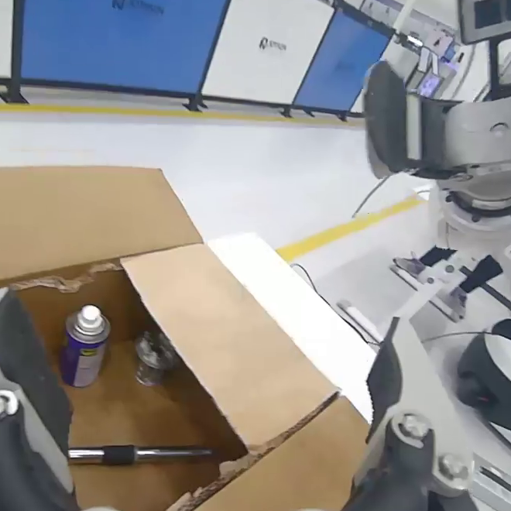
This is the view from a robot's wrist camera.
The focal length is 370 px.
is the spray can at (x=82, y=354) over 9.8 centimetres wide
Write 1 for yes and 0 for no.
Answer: 0
